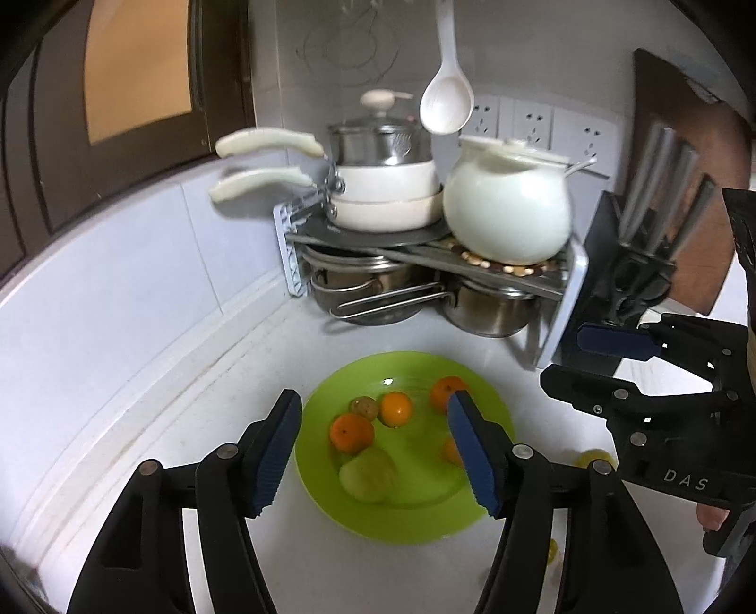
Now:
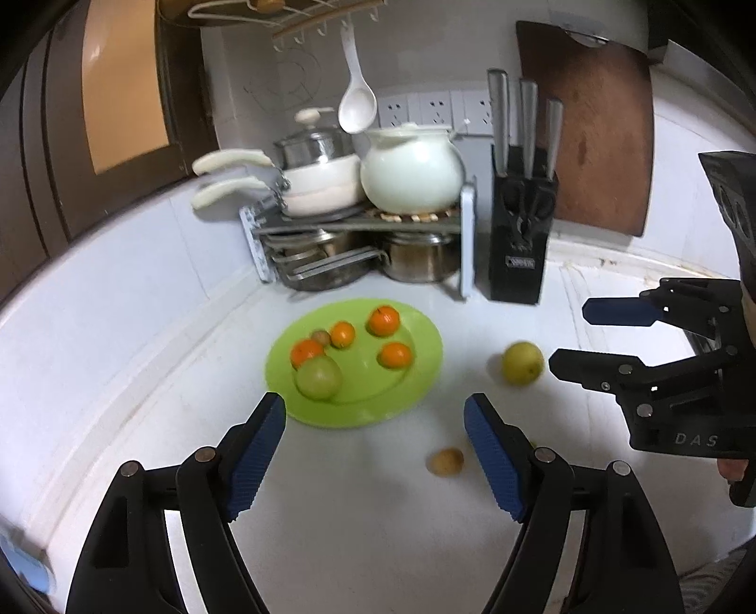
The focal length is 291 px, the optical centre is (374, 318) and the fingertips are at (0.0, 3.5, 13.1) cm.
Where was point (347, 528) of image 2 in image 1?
out of view
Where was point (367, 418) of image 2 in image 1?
[417, 532]
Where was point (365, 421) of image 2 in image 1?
[414, 536]
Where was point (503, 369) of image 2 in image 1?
[577, 459]
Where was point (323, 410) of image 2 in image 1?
[366, 515]
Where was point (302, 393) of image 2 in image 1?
[343, 491]
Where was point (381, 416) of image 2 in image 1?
[435, 534]
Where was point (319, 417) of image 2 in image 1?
[360, 525]
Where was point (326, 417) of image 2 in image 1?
[369, 526]
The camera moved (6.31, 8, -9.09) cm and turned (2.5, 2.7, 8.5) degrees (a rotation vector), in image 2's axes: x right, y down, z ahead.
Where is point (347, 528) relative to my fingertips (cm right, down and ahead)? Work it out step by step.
In image 1: out of view, so can't triangulate
Depth by eye ≈ 19.9 cm
Right of the camera ≈ -2.3 cm
Down from the camera ≈ 17.8 cm
Offset = (right, down, depth) - fingertips = (-2.3, 17.8, 19.9) - (0.0, 3.5, 13.1) = (-2.3, 14.3, 6.8) cm
If I closed now, would that point be between the fingertips? no
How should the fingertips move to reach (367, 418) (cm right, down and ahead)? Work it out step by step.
In image 1: (417, 532)
Lens distortion: too large to triangulate
Depth by eye ≈ 27.4 cm
Right of the camera ≈ -0.7 cm
Down from the camera ≈ 9.8 cm
Offset = (right, down, depth) - fingertips = (-0.7, 9.8, 27.4) - (0.0, 3.5, 13.1) = (-0.7, 6.3, 14.3) cm
If I closed now, would that point be between the fingertips? no
